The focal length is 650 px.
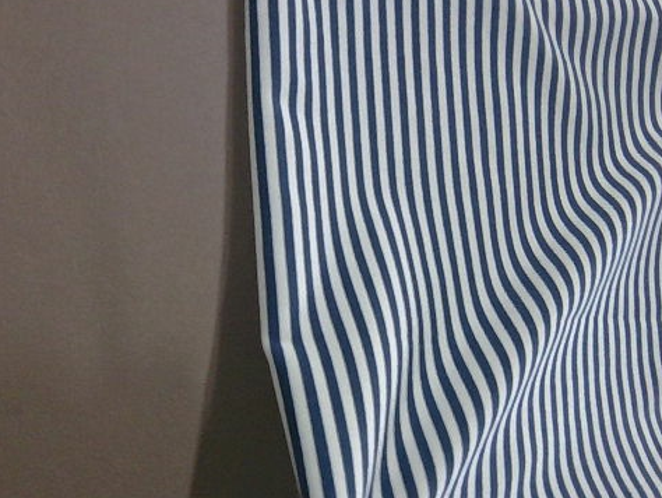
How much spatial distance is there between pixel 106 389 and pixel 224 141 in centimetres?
8.0

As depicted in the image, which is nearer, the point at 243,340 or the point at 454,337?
the point at 243,340

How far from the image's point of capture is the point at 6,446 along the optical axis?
0.524ft

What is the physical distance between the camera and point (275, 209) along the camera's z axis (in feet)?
0.64

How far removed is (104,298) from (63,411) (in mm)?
32

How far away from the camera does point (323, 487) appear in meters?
0.17

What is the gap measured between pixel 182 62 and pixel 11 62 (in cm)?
4.7

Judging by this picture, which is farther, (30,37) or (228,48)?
(228,48)

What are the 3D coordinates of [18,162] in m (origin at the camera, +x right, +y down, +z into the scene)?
(-0.083, -0.023, 0.170)

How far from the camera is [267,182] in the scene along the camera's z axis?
0.20m

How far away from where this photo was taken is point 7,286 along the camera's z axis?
16.4 cm

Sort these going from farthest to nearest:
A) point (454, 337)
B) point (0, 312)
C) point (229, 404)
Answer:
point (454, 337) → point (229, 404) → point (0, 312)

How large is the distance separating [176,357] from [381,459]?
70 millimetres

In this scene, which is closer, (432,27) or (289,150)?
(289,150)

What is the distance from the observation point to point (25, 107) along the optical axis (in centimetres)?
17.2

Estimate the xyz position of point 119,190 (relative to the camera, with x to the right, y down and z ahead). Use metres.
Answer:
(-0.060, -0.016, 0.180)

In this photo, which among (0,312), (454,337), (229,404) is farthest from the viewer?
(454,337)

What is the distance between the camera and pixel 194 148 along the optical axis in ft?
0.63

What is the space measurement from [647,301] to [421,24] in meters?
0.16

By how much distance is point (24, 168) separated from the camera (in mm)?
170

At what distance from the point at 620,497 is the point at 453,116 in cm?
16.7

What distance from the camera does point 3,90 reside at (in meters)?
0.17

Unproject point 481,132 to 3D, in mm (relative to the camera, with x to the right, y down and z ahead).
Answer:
(57, -44, 256)
